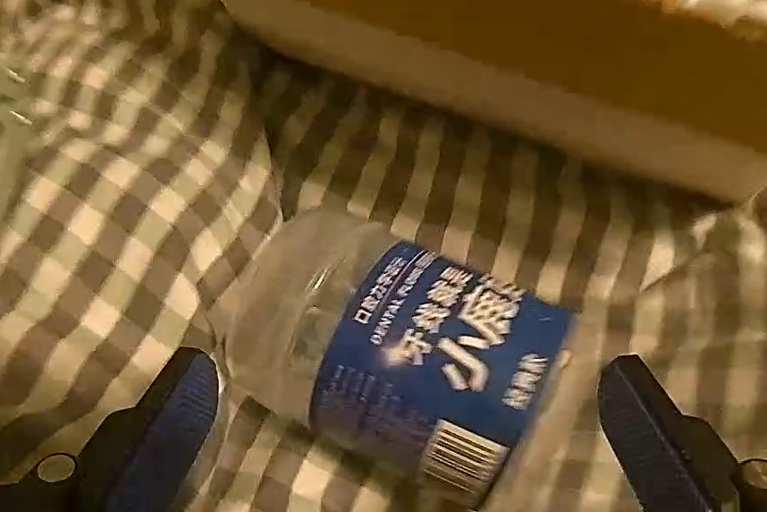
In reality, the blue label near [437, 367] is 5 centimeters wide.
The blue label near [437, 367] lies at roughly 12 centimeters from the camera.
